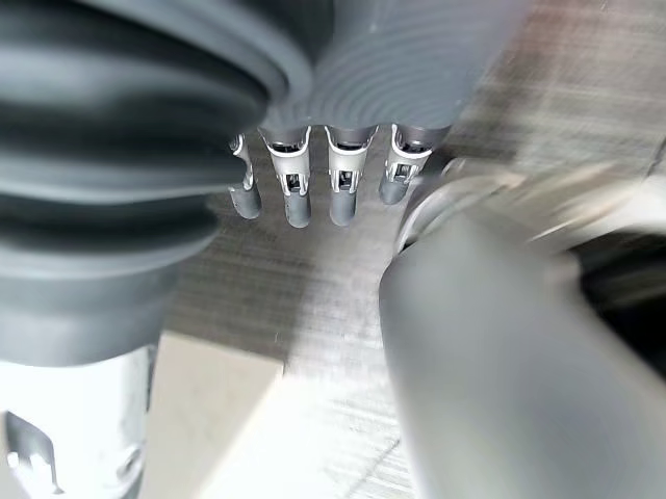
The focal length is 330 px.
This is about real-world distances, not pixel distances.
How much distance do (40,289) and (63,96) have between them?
1.21 inches

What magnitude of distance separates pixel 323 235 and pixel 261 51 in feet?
2.042

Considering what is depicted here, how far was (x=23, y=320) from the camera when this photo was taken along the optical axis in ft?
0.184

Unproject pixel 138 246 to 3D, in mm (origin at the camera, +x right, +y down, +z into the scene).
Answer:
(-30, -4, 55)

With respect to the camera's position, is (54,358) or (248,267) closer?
(54,358)

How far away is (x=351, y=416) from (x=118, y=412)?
83.6cm

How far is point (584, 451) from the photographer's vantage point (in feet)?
0.416

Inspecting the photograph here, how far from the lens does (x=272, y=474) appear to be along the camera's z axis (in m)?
0.996

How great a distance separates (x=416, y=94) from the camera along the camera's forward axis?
7.7 centimetres

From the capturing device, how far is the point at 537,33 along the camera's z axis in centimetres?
48.6

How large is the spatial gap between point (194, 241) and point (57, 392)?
4.8 cm

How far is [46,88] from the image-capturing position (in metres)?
0.046

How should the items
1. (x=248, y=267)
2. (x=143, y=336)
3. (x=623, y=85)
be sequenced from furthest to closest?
1. (x=248, y=267)
2. (x=623, y=85)
3. (x=143, y=336)

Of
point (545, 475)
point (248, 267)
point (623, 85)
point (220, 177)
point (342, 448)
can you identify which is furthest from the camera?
point (342, 448)

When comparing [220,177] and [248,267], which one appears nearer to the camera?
[220,177]

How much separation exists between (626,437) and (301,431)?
2.895ft

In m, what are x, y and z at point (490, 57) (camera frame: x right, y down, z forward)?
(0.039, -0.048, 0.074)

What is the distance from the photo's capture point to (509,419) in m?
0.150

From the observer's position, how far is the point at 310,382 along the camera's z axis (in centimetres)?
82.9

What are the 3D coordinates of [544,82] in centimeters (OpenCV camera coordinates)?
(35.3, -28.9, 50.6)

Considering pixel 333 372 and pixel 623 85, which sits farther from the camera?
pixel 333 372

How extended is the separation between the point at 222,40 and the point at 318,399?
87.6 centimetres

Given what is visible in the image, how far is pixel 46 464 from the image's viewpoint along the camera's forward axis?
0.083 meters
